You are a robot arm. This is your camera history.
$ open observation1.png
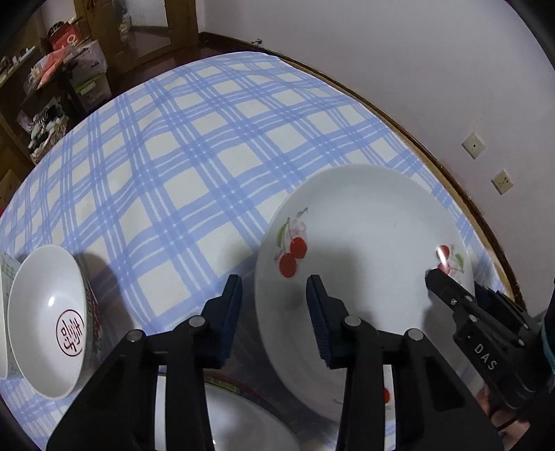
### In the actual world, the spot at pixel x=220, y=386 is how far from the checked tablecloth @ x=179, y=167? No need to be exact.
6 in

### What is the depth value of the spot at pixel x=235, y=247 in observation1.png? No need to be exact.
6 in

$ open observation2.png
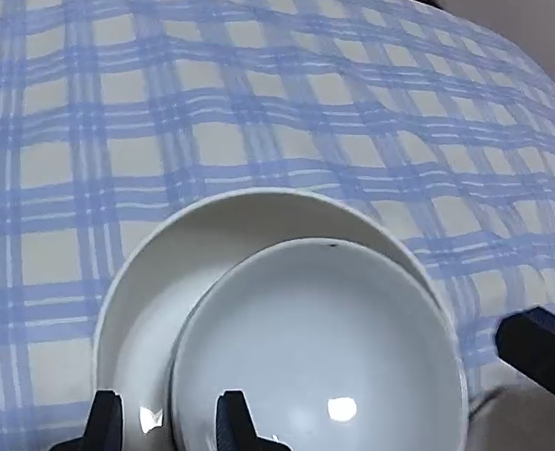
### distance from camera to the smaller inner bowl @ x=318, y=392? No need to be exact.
6 in

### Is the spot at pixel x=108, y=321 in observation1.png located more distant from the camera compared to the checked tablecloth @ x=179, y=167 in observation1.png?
No

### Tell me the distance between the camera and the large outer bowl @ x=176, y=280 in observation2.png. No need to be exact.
6 in

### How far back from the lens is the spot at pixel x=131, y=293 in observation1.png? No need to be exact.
5 in

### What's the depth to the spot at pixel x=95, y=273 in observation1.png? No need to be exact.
5 in

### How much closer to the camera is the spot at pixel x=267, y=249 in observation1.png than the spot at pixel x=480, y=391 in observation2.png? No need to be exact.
5 in

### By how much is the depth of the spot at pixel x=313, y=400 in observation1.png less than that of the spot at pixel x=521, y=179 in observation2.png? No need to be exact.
11 in

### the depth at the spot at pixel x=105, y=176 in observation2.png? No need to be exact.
9 in

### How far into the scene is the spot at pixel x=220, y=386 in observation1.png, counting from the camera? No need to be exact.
3 in

